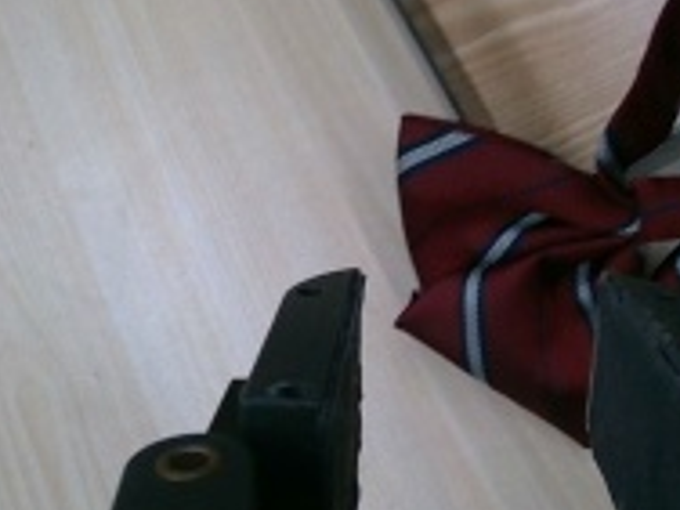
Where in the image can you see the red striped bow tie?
(674, 211)

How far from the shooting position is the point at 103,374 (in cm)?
25.2

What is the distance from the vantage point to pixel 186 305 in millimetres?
250

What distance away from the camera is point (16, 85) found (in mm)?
280

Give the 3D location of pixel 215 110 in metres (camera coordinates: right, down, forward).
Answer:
(-0.040, -0.047, 0.260)

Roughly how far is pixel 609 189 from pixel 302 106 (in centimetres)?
10.8

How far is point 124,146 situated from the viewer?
0.871 feet

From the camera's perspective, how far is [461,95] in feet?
0.764

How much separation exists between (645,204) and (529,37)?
0.071m

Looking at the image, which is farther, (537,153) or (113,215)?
(113,215)

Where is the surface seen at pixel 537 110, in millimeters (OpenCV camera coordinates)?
(58, -42, 226)

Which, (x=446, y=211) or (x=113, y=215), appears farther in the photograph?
(x=113, y=215)

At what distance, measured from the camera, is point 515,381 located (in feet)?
0.673

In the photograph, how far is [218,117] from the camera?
260mm

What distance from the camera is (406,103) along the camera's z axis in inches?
9.70

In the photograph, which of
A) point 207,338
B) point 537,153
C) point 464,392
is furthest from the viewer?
point 207,338

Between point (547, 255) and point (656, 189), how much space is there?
0.100 ft

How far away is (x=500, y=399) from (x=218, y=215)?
105mm
